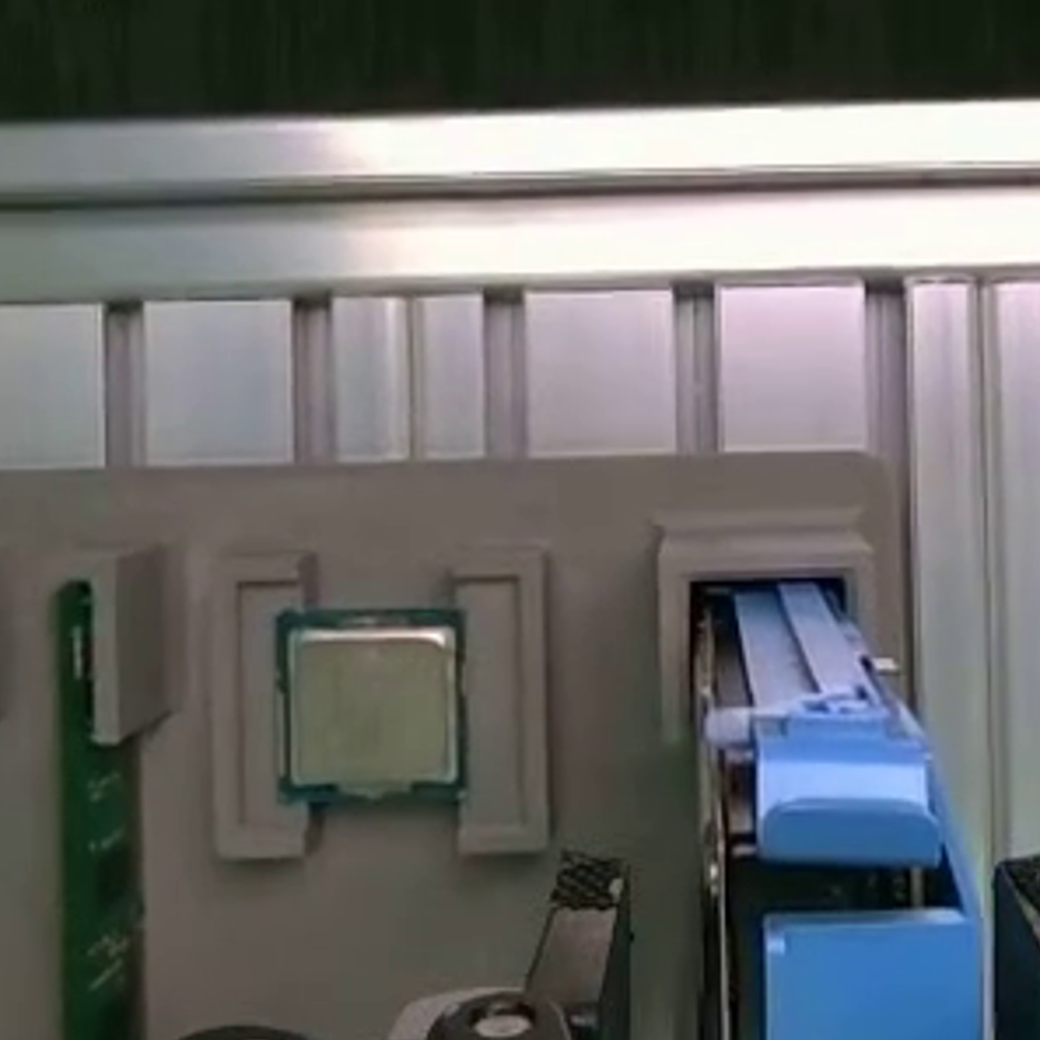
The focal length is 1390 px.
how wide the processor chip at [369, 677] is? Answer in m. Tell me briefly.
The processor chip at [369, 677] is approximately 0.034 meters in width.
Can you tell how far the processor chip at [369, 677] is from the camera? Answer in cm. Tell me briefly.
From the lens, the processor chip at [369, 677] is about 26.4 centimeters away.
